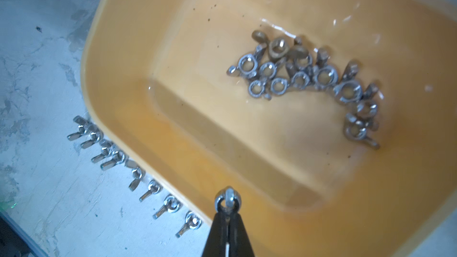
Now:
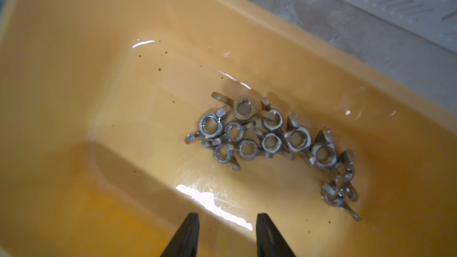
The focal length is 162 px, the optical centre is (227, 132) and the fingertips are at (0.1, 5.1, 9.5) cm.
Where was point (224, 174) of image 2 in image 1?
[256, 108]
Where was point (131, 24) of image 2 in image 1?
out of view
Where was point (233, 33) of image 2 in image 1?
out of view
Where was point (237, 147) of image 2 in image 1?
[269, 84]
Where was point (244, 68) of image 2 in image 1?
[281, 13]
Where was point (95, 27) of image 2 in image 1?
out of view
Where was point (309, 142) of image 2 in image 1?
[336, 79]
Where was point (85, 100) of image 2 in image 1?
[152, 42]
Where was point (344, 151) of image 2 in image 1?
[368, 86]
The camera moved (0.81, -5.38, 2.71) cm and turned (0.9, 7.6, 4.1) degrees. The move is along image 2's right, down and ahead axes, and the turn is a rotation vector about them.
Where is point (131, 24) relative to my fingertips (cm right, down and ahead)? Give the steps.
Match in image 1: out of view, so can't triangulate
Depth ≈ 12.7 cm
Right of the camera ≈ -7.5 cm
Down from the camera ≈ -7.9 cm
From the fingertips = (right, down, depth) - fingertips = (-7.5, -7.9, 12.7) - (0.1, 5.1, 9.5) = (-7.6, -13.0, 3.2) cm
Between the fingers? no
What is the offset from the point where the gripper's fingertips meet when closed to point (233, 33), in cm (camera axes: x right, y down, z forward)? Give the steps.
Match in image 1: out of view, so can't triangulate
Depth ≈ 8.5 cm
Right of the camera ≈ 0.3 cm
Down from the camera ≈ -4.8 cm
From the fingertips = (right, down, depth) - fingertips = (0.3, -4.8, 8.5) - (0.1, 5.1, 9.5) = (0.2, -9.9, -1.0) cm
Between the fingers? no
